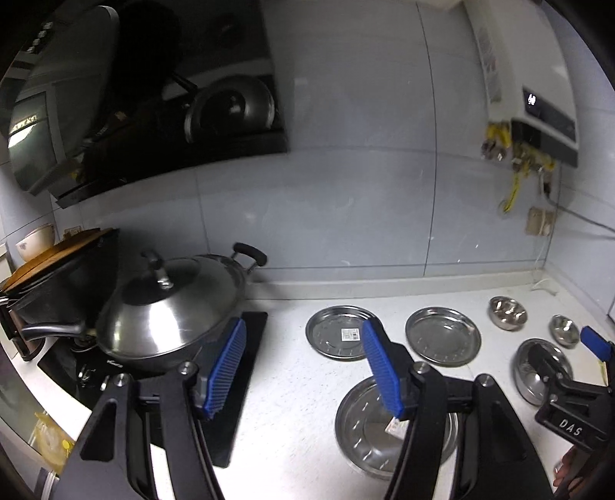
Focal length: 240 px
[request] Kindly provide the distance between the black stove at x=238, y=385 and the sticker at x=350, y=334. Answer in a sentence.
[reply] The estimated distance from the sticker at x=350, y=334 to the black stove at x=238, y=385 is 9.8 inches.
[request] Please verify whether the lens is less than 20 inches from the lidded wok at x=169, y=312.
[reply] Yes.
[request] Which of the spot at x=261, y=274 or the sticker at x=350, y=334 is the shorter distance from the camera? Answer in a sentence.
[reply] Comparing the spot at x=261, y=274 and the sticker at x=350, y=334, the smaller distance from the camera belongs to the sticker at x=350, y=334.
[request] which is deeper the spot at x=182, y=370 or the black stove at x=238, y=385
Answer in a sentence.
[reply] Depth comparison of the spot at x=182, y=370 and the black stove at x=238, y=385: the farther is the black stove at x=238, y=385.
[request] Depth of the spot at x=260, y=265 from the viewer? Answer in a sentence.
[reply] The spot at x=260, y=265 has a depth from the camera of 18.0 inches.
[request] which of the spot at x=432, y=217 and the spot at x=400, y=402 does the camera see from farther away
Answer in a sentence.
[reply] Comparing how far the spot at x=432, y=217 and the spot at x=400, y=402 are from the camera, the farther is the spot at x=432, y=217.
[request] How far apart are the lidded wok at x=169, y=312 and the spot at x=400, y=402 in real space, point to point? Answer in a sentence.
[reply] The spot at x=400, y=402 lies at a distance from the lidded wok at x=169, y=312 of about 12.9 inches.
